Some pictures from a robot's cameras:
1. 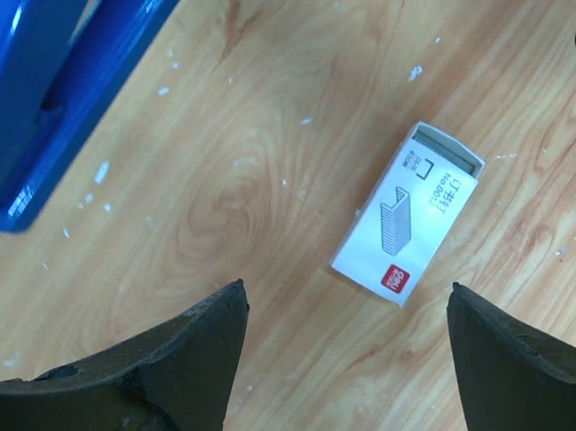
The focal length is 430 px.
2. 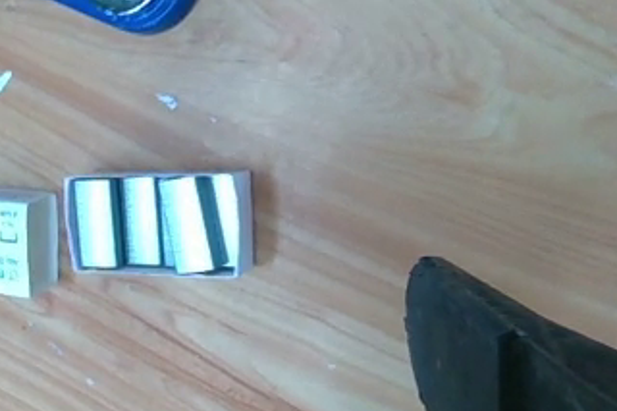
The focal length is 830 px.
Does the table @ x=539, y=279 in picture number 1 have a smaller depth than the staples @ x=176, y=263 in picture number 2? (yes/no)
yes
